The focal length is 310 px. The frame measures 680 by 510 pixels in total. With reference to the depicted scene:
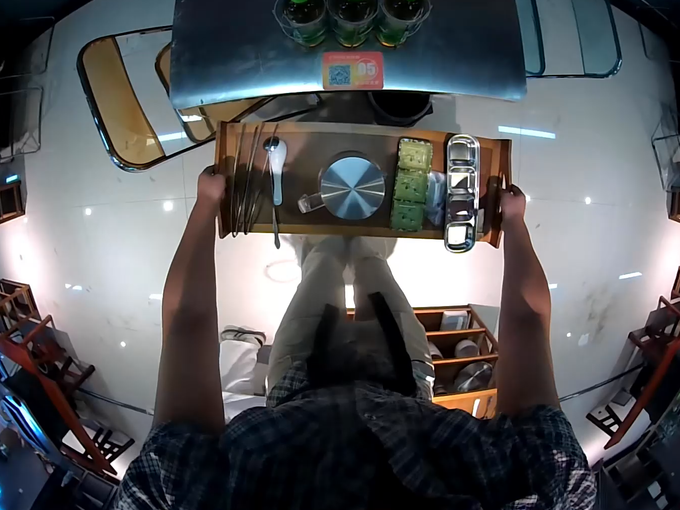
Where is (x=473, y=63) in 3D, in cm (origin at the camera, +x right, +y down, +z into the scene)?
(28.9, -40.7, 52.3)

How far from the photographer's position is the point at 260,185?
0.656 meters

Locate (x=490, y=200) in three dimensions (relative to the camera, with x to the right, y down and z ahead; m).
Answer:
(0.363, -0.127, 0.668)

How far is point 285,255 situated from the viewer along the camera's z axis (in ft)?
4.661

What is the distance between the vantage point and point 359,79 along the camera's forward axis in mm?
538

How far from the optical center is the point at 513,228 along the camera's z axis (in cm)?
50.4

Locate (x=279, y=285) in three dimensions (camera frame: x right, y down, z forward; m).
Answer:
(-0.300, 0.152, 1.513)

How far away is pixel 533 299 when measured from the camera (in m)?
0.387

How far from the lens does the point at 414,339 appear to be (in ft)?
1.969

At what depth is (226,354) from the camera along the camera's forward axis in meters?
1.384

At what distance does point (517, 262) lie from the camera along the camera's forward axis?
0.454 metres

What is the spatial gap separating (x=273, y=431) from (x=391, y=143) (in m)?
0.578

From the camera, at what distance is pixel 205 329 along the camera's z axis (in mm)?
359

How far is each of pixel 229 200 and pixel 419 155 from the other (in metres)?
0.425

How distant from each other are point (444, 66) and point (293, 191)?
0.427 meters

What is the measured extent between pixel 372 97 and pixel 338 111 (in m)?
0.280

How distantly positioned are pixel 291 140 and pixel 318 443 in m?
0.570
